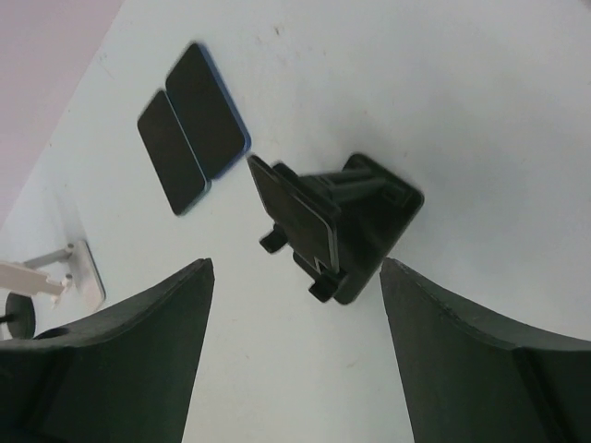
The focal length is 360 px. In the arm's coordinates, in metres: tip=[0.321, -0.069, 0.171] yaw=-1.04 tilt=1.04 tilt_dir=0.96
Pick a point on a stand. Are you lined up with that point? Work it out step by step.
Stand: at (372, 209)
Spot straight below the gripper: (417, 247)
Gap right in the picture ≈ -0.030 m
Gap up in the picture ≈ 0.029 m
Picture right, in the arm's axes = (cos(yaw), sin(yaw)) = (cos(-1.04), sin(-1.04)) = (0.506, -0.862)
Picture up, in the arm's axes = (-sin(yaw), cos(yaw)) = (0.862, 0.506)
Move = gap right × picture right + gap up × picture up = -0.030 × (0.506, -0.862) + 0.029 × (0.862, 0.506) = (0.010, 0.041) m
Target = tip + move = (0.321, -0.069) + (0.010, 0.041) = (0.331, -0.028) m
Length of the move = √(0.010² + 0.041²) = 0.042 m
Lined up (within 0.02 m)? 0.042 ≥ 0.02, so no
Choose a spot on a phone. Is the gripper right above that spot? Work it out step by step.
Phone: at (183, 180)
Spot straight below the gripper: (417, 247)
Gap right in the picture ≈ -0.262 m
Gap up in the picture ≈ 0.073 m
Picture right, in the arm's axes = (cos(yaw), sin(yaw)) = (cos(-1.04), sin(-1.04)) = (0.506, -0.862)
Picture up, in the arm's axes = (-sin(yaw), cos(yaw)) = (0.862, 0.506)
Move = gap right × picture right + gap up × picture up = -0.262 × (0.506, -0.862) + 0.073 × (0.862, 0.506) = (-0.070, 0.263) m
Target = tip + move = (0.321, -0.069) + (-0.070, 0.263) = (0.251, 0.194) m
Length of the move = √((-0.070)² + 0.263²) = 0.272 m
Lined up (within 0.02 m)? 0.272 ≥ 0.02, so no
